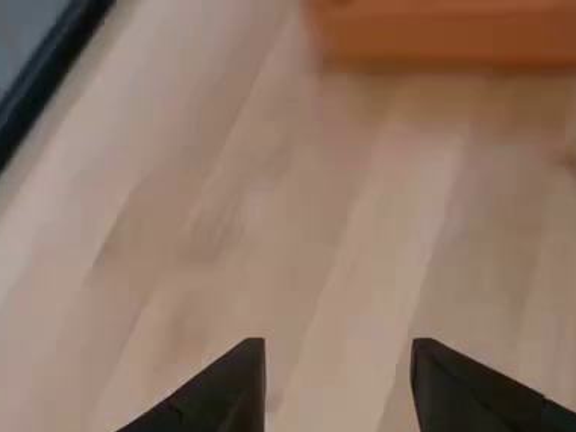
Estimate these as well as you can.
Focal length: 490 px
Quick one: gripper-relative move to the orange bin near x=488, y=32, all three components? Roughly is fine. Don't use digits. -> Right nine centimetres; up nine centimetres; forward eighteen centimetres.
